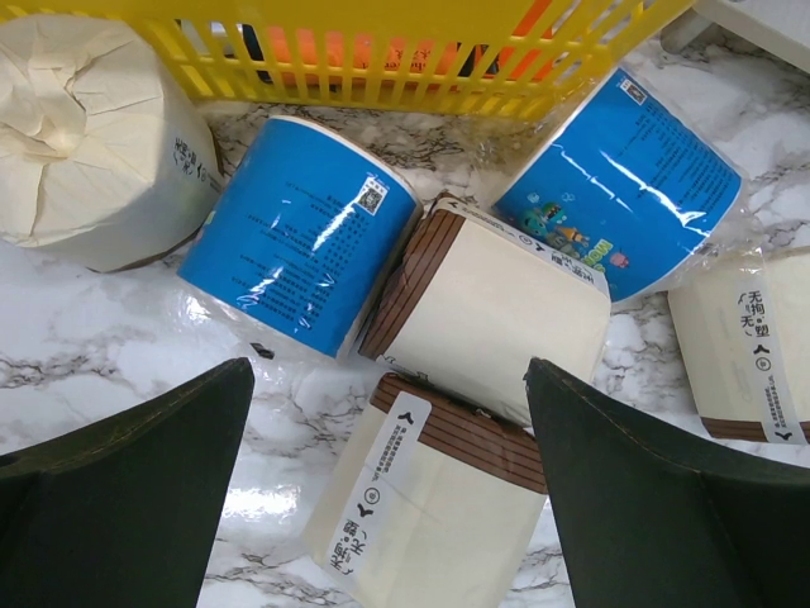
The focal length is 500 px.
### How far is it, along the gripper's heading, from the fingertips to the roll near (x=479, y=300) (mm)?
79

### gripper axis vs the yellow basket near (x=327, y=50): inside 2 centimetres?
No.

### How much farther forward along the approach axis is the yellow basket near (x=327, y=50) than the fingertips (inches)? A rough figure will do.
8

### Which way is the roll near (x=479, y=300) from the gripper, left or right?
right

